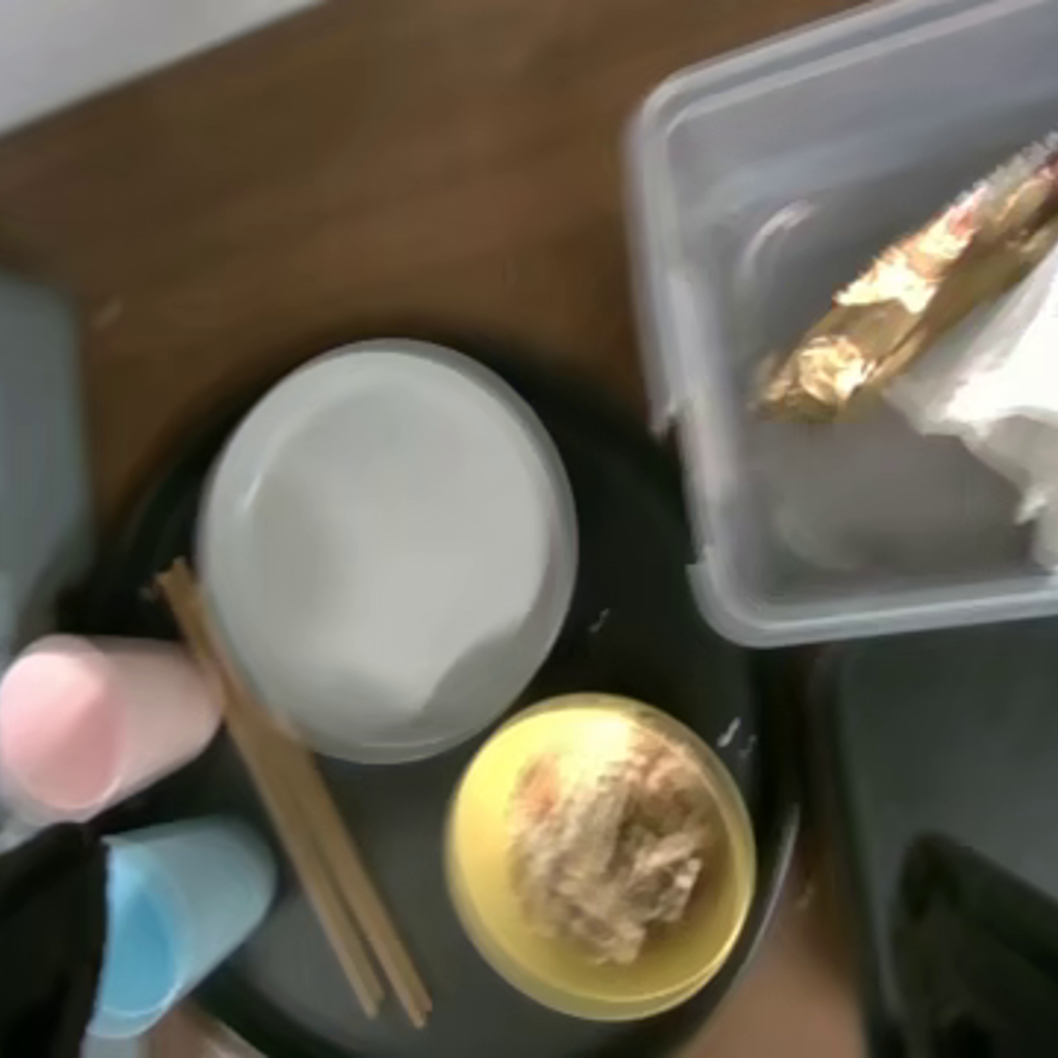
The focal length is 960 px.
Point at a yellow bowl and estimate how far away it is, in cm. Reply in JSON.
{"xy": [577, 985], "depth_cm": 38.4}
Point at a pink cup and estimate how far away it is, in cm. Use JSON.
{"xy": [107, 703], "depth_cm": 41.9}
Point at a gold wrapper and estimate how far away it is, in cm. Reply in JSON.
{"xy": [968, 254], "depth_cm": 34.1}
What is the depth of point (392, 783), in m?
0.450
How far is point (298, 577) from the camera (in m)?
0.469
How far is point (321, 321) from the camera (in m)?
0.475
